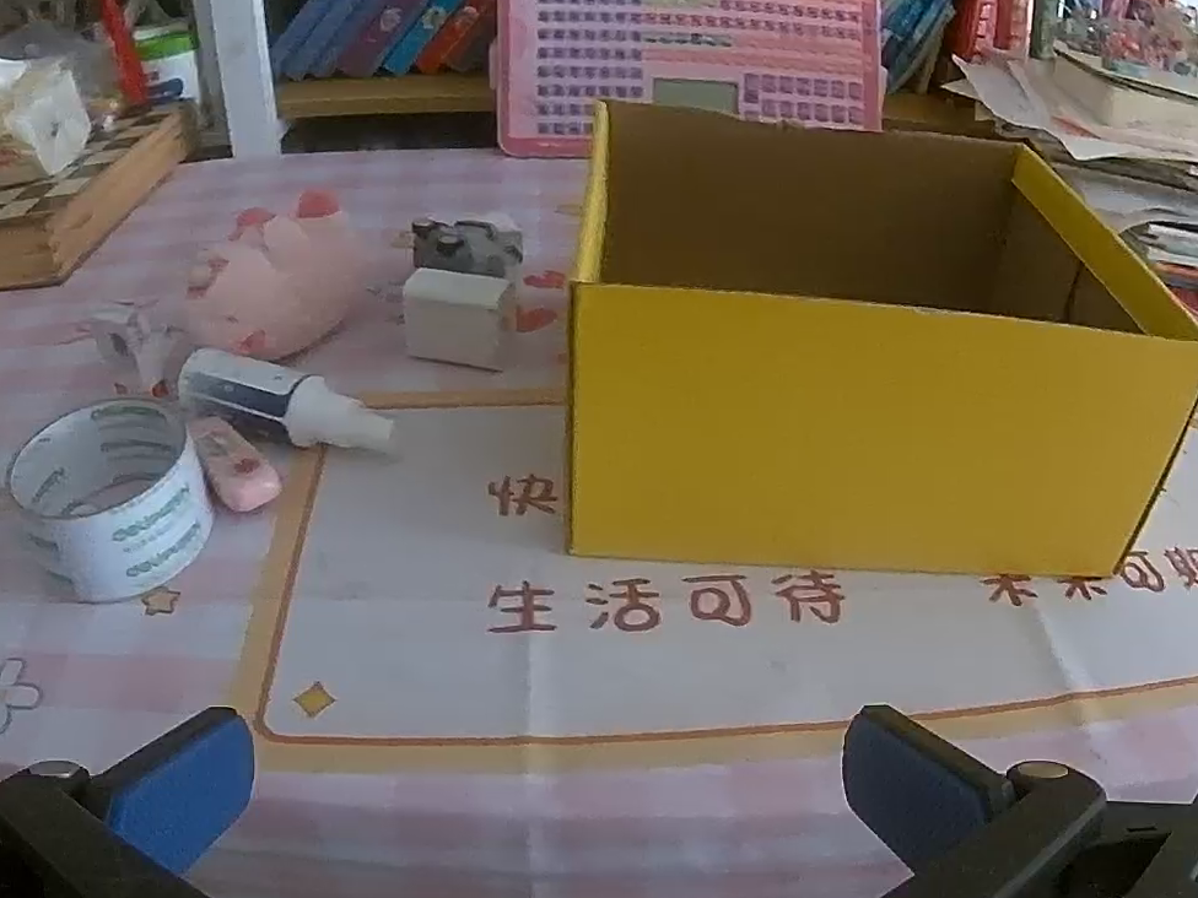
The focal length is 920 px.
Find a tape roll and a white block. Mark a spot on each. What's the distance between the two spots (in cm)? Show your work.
Tape roll: at (128, 535), depth ≈ 32.8 cm
White block: at (454, 313), depth ≈ 44.8 cm
Offset across the image ≈ 15.7 cm
Depth offset = 44.8 - 32.8 = 12.0 cm
Total distance = √(offset across the image² + depth offset²) = √(15.7² + 12.0²) = 19.8 cm
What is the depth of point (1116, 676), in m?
0.306
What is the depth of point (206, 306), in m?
0.427
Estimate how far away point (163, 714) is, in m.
0.302
